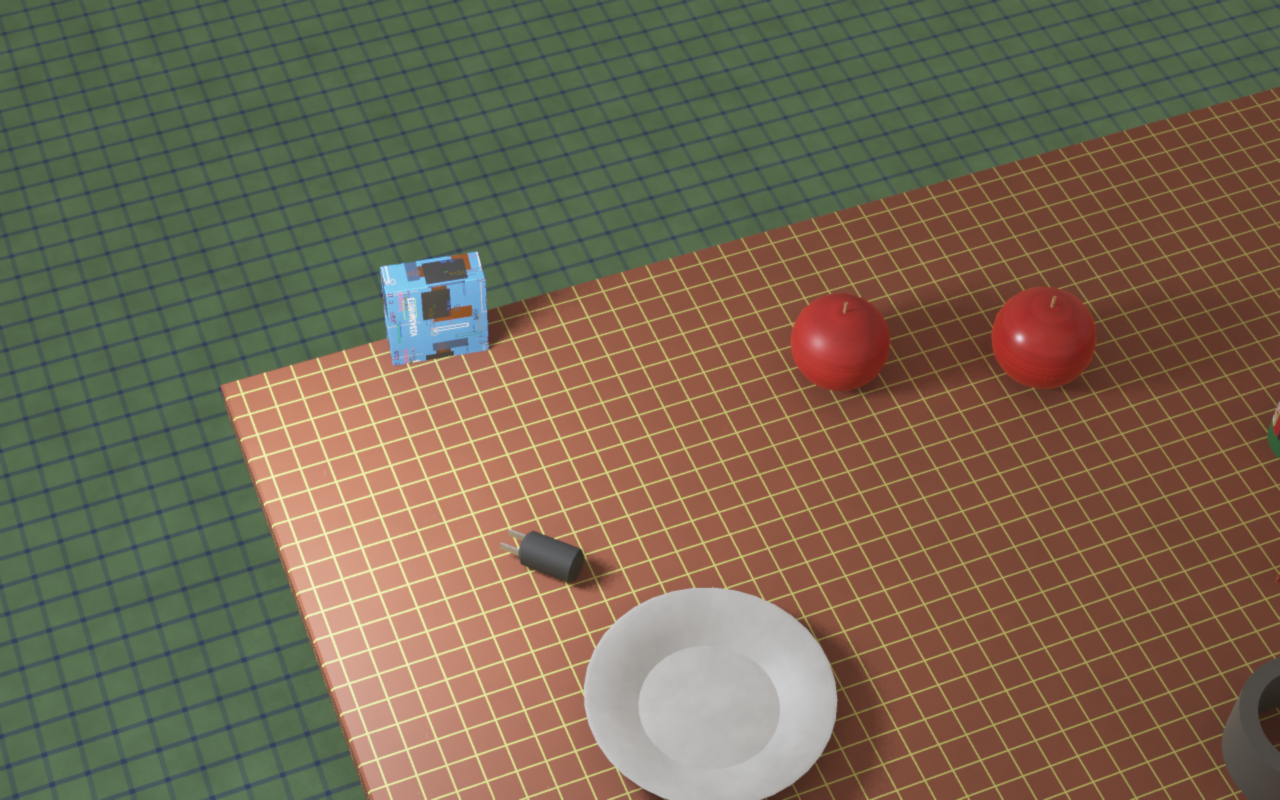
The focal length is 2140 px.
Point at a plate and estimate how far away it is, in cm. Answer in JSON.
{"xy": [710, 696], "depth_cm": 143.9}
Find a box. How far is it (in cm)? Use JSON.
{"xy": [435, 308], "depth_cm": 157.7}
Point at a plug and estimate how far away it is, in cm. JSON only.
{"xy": [547, 555], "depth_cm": 148.4}
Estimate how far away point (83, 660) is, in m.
2.453
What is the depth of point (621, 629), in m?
1.453
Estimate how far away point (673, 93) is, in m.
3.069
